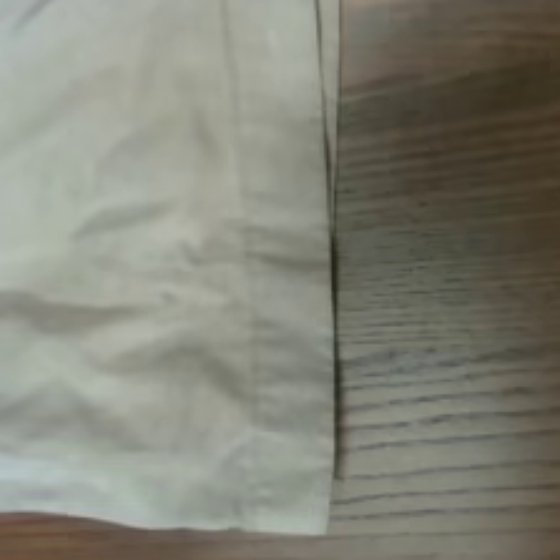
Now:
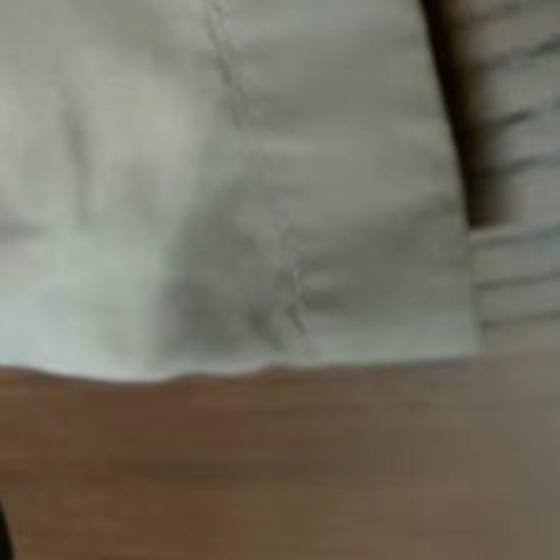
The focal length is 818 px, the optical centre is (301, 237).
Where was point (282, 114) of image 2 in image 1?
[305, 408]
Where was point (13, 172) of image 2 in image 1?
[155, 414]
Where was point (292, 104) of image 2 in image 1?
[310, 405]
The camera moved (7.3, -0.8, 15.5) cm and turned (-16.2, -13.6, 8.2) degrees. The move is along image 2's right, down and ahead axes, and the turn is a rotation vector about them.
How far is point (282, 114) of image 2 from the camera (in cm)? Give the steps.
Same point in image 1: (305, 408)
Lens distortion: small
With the camera's turn undone = (305, 408) rotated by (16.2, 13.6, -8.2) degrees = (510, 159)
Parallax in x = 510 − 282 = 228 px
Pixels from centre = 510 − 301 = 209 px
Depth = (focal length × move right − pixels from centre × move ahead) ÷ parallax = (818 × 7.3 − 209 × 15.5) ÷ 228 = (5971.4 − 3239.5) ÷ 228 = 2731.9 ÷ 228 = 12.0 cm
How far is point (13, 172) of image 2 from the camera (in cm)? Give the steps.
Same point in image 1: (155, 414)
Lens distortion: small
With the camera's turn undone = (155, 414) rotated by (16.2, 13.6, -8.2) degrees = (362, 184)
Parallax in x = 362 − 13 = 349 px
Pixels from centre = 362 − 301 = 61 px
Depth = (focal length × move right − pixels from centre × move ahead) ÷ parallax = (818 × 7.3 − 61 × 15.5) ÷ 349 = (5971.4 − 945.5) ÷ 349 = 5025.9 ÷ 349 = 14.4 cm
